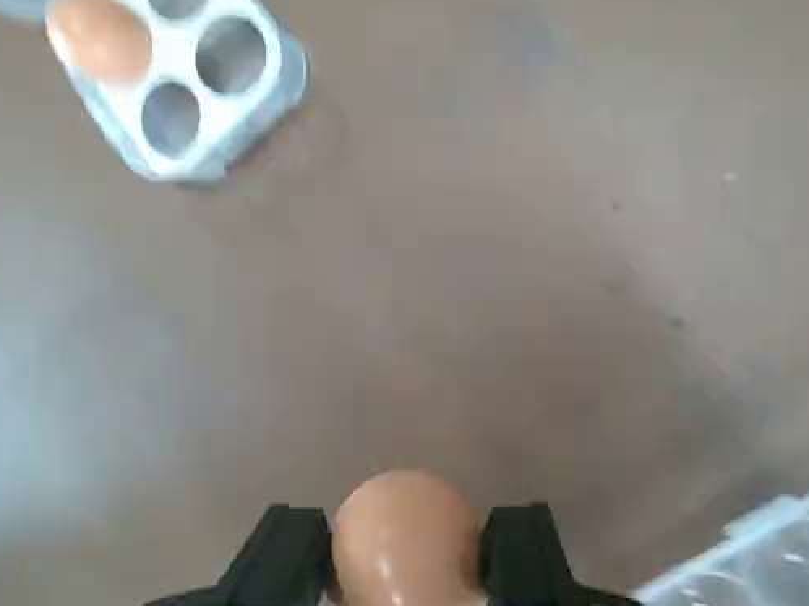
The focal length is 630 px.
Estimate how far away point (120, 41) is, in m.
0.299
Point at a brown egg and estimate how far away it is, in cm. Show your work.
Location: (406, 597)
Edges: (336, 570), (475, 570)
Apparent size = 475 - 336 = 139 px
True size: about 2.8 cm
Depth = focal length * true size / apparent size = 630 * 2.8 / 139 = 12.7 cm
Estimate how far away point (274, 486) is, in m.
0.362
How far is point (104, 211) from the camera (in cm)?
36.8
